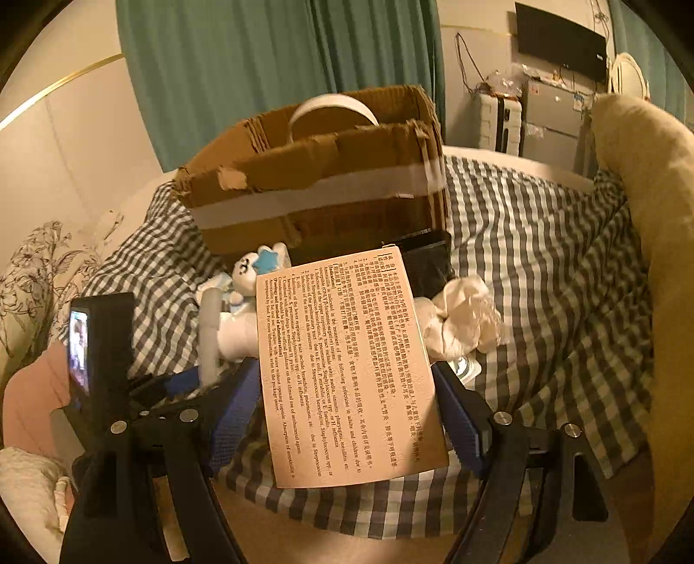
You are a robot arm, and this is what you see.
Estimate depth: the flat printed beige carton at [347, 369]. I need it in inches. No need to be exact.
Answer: I'd say 4 inches.
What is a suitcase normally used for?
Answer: It is used for carrying clothes and belongings when travelling.
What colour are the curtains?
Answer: The curtains are teal green.
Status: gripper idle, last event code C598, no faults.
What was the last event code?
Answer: Code C598
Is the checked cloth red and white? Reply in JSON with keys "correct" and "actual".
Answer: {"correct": false, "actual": "black and white"}
